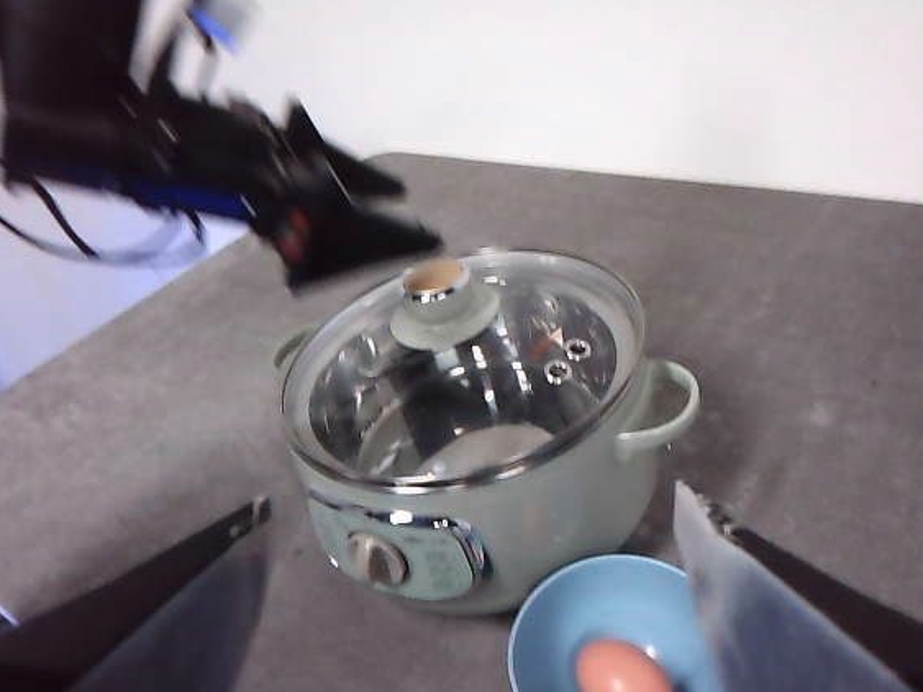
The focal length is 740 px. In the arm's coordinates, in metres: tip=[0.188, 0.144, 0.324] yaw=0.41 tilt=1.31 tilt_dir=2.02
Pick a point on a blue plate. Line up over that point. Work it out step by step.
Blue plate: pixel (543, 638)
Going straight down, the gripper lands: below the picture
Error right in the picture ~ -0.003 m
Error up in the picture ~ 0.157 m
Picture right, in the arm's axes = (cos(yaw), sin(yaw)) = (cos(0.41), sin(0.41)) = (0.917, 0.399)
Picture up, in the arm's axes = (-sin(yaw), cos(yaw)) = (-0.399, 0.917)
Move = error right * picture right + error up * picture up = -0.003 * (0.917, 0.399) + 0.157 * (-0.399, 0.917) = (-0.065, 0.143) m
Target = tip + move = (0.188, 0.144) + (-0.065, 0.143) = (0.123, 0.287) m
Length of the move = sqrt((-0.065)**2 + 0.143**2) = 0.157 m
Lined up already (within 0.02 m)? 0.157 >= 0.02, so no
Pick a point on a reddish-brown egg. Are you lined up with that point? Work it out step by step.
Reddish-brown egg: pixel (627, 686)
Going straight down, the gripper lands: below the picture
Error right in the picture ~ 0.039 m
Error up in the picture ~ 0.125 m
Picture right, in the arm's axes = (cos(yaw), sin(yaw)) = (cos(0.41), sin(0.41)) = (0.917, 0.399)
Picture up, in the arm's axes = (-sin(yaw), cos(yaw)) = (-0.399, 0.917)
Move = error right * picture right + error up * picture up = 0.039 * (0.917, 0.399) + 0.125 * (-0.399, 0.917) = (-0.014, 0.130) m
Target = tip + move = (0.188, 0.144) + (-0.014, 0.130) = (0.174, 0.274) m
Length of the move = sqrt((-0.014)**2 + 0.130**2) = 0.131 m
Lined up (within 0.02 m)? 0.131 >= 0.02, so no
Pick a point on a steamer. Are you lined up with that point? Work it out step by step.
Steamer: pixel (550, 510)
Going straight down, the gripper lands: below the picture
Error right in the picture ~ 0.009 m
Error up in the picture ~ 0.192 m
Picture right, in the arm's axes = (cos(yaw), sin(yaw)) = (cos(0.41), sin(0.41)) = (0.917, 0.399)
Picture up, in the arm's axes = (-sin(yaw), cos(yaw)) = (-0.399, 0.917)
Move = error right * picture right + error up * picture up = 0.009 * (0.917, 0.399) + 0.192 * (-0.399, 0.917) = (-0.068, 0.180) m
Target = tip + move = (0.188, 0.144) + (-0.068, 0.180) = (0.120, 0.324) m
Length of the move = sqrt((-0.068)**2 + 0.180**2) = 0.192 m
Lined up (within 0.02 m)? 0.192 >= 0.02, so no
